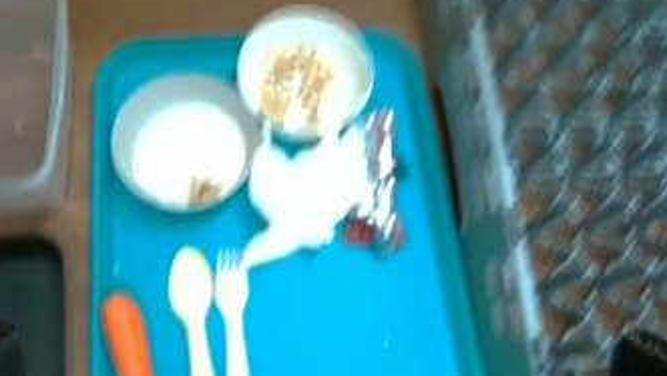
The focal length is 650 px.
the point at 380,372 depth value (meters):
0.55
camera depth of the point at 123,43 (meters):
0.60
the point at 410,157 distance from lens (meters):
0.61
